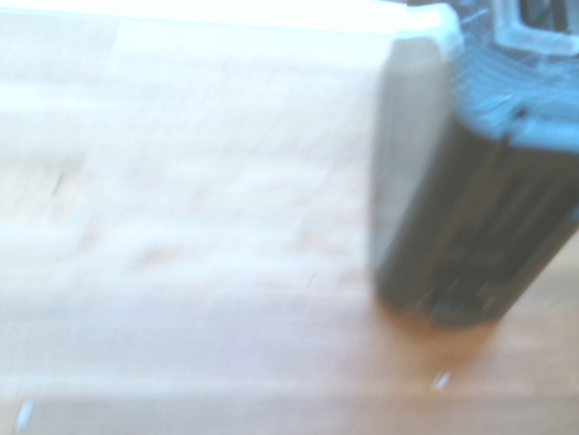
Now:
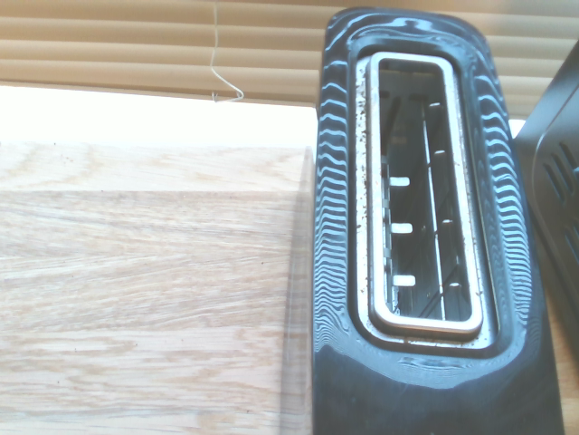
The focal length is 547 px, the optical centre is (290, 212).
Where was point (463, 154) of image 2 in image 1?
out of view
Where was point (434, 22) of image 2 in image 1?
out of view
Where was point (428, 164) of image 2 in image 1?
out of view
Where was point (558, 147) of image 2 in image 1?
out of view
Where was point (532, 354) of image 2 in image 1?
out of view
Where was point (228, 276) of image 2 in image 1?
[315, 143]
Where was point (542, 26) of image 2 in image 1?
out of view
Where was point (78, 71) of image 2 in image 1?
out of view
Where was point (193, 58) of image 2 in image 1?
out of view
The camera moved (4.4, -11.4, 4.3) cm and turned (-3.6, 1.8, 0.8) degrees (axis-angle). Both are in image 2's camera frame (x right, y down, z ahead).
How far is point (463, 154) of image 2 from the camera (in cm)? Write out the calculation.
Match in image 1: out of view, so can't triangulate
Estimated depth ≈ 22.7 cm
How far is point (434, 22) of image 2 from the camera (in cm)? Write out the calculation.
Match in image 1: out of view, so can't triangulate
Estimated depth ≈ 25.9 cm
